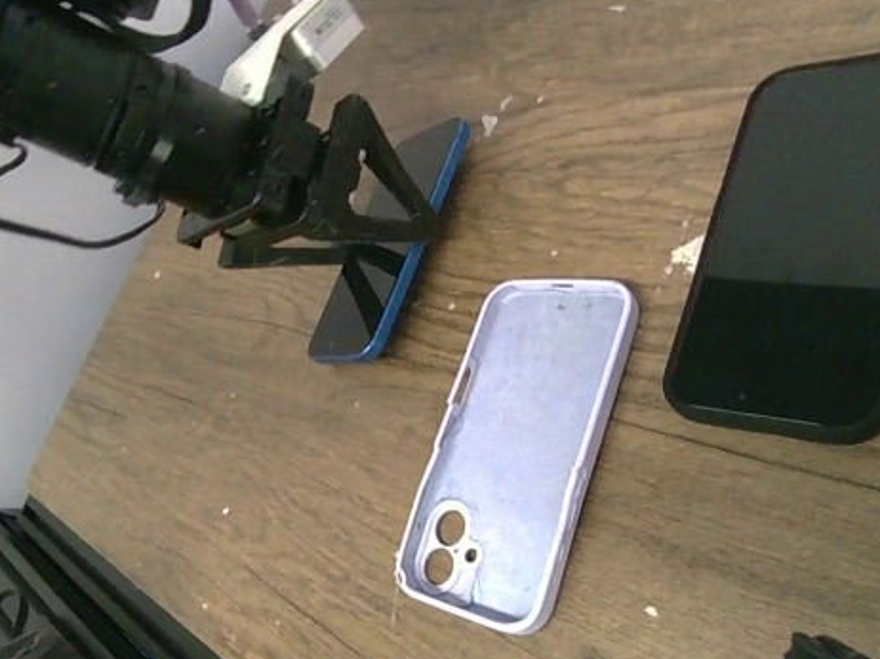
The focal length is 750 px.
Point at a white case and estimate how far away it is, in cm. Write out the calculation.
Location: (538, 383)
Endpoints: (464, 618), (564, 280)
Size in the image = sqrt((564 - 464)^2 + (618 - 280)^2) = 352 px
Real size: about 15.5 cm
Distance = focal length * real size / size in the image = 750 * 15.5 / 352 = 33.0 cm
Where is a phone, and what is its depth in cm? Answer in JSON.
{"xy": [799, 313], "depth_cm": 25.9}
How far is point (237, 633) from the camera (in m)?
0.393
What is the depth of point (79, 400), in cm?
61.2
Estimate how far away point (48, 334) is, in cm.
66.7
